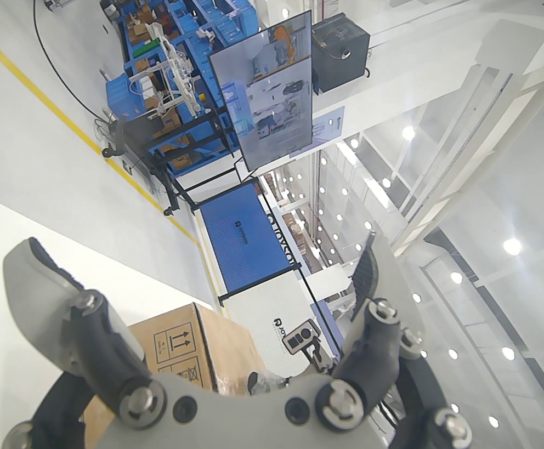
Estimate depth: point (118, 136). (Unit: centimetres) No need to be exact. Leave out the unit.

199

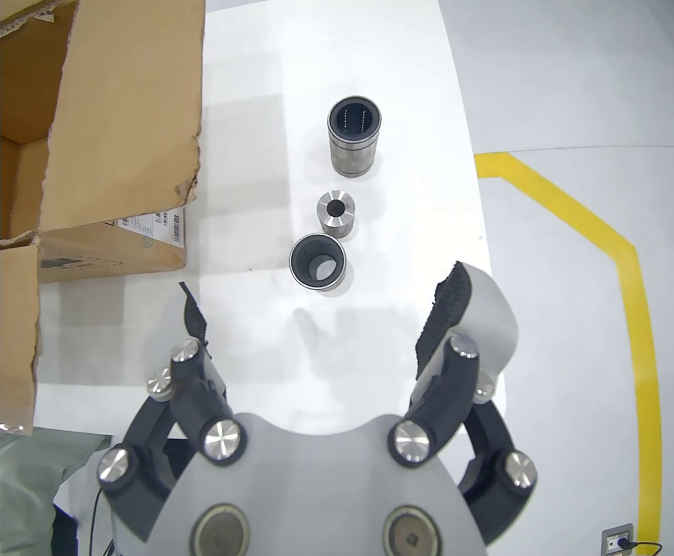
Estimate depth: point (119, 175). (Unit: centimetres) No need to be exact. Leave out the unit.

15

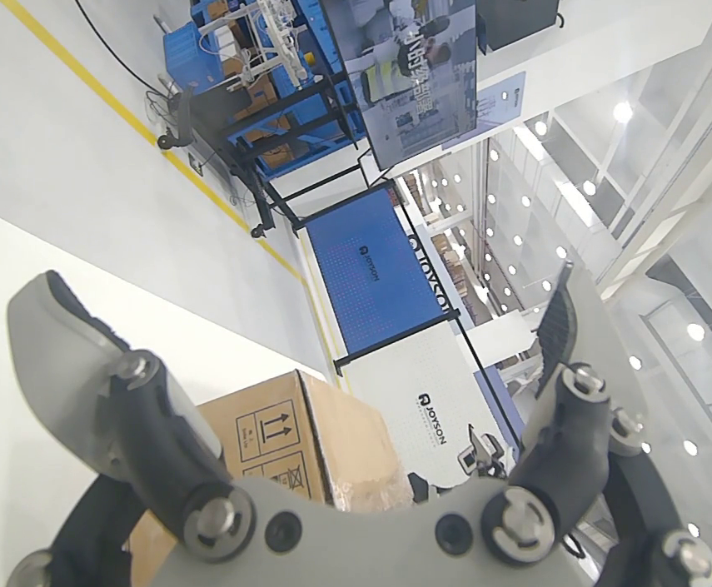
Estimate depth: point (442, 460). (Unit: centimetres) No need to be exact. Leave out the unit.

301

